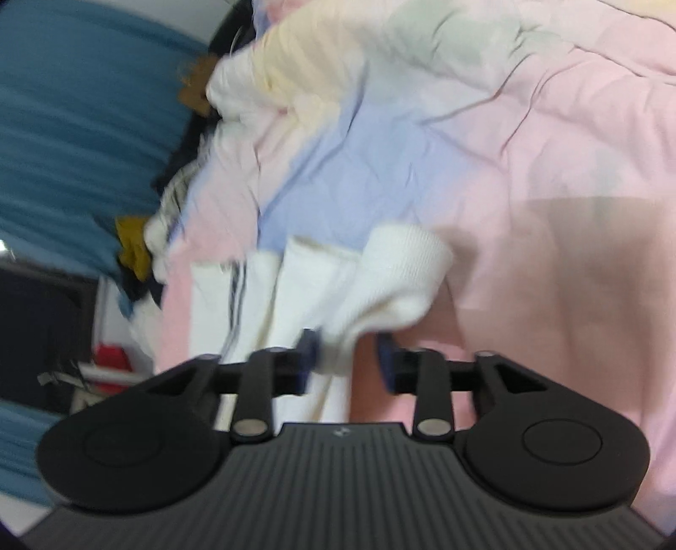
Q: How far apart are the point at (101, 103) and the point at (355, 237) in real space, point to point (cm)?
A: 172.1
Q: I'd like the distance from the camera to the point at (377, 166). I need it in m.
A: 0.294
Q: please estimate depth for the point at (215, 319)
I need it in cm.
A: 44.6
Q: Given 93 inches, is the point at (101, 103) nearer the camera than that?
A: yes
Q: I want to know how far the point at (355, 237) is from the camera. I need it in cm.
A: 29.5
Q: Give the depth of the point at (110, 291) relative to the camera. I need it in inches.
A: 53.4
